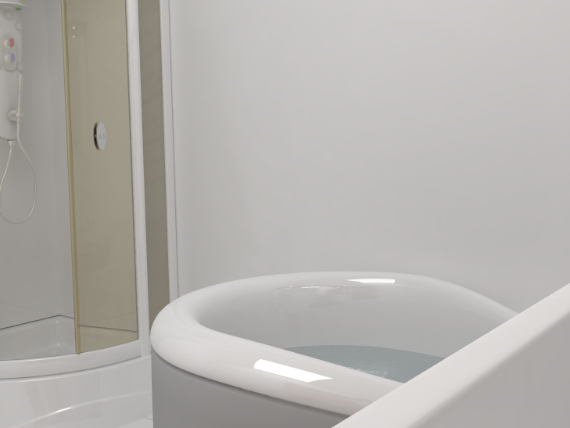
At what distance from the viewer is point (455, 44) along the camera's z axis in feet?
7.07

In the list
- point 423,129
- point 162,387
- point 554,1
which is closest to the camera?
point 162,387

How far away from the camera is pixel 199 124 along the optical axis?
2846 mm

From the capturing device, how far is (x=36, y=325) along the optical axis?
3366mm

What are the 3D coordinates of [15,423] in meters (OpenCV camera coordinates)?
(-0.98, 0.76, 2.55)

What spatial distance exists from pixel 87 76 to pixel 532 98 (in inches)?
61.8

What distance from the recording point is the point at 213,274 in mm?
2870

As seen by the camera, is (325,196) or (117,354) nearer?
(325,196)

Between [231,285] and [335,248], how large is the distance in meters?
0.53

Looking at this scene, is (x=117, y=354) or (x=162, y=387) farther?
(x=117, y=354)

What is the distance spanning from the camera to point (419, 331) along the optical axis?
2.14 m

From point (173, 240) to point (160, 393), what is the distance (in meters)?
1.37

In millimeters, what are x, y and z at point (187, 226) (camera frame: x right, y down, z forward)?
(-414, 53, 2942)

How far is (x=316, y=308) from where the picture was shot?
7.28ft

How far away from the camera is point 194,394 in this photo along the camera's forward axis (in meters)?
1.50

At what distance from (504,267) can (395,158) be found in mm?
500

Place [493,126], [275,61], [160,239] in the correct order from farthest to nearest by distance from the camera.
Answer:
1. [160,239]
2. [275,61]
3. [493,126]

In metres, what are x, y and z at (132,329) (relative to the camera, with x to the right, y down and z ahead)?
(-0.61, 0.46, 2.77)

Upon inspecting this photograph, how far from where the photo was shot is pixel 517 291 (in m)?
2.11

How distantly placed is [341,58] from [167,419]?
1375mm

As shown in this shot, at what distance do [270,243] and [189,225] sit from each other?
44 cm

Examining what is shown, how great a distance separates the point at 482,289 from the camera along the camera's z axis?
2.18 m
